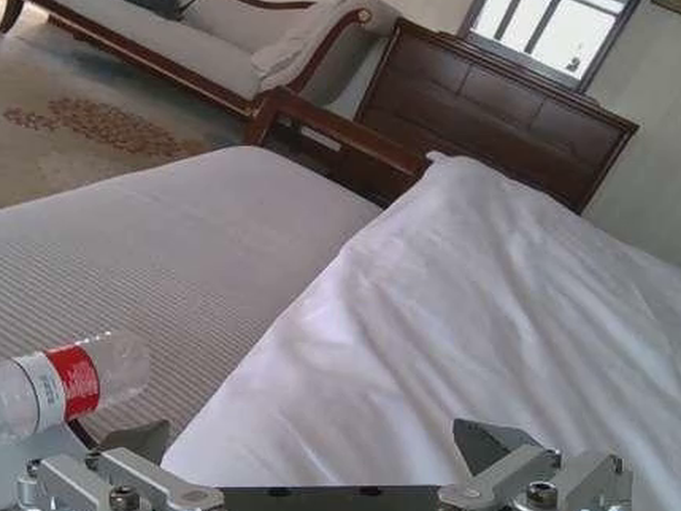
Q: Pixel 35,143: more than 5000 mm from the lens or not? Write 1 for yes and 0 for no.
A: 0
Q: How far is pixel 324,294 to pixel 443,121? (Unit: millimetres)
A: ~2543 mm
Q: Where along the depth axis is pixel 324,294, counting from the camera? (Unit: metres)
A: About 0.639 m from the camera.
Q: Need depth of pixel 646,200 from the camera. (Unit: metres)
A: That's 3.347 m.
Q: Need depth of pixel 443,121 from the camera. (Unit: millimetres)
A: It's 3043 mm away.
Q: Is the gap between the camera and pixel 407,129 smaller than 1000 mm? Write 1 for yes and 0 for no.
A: 0
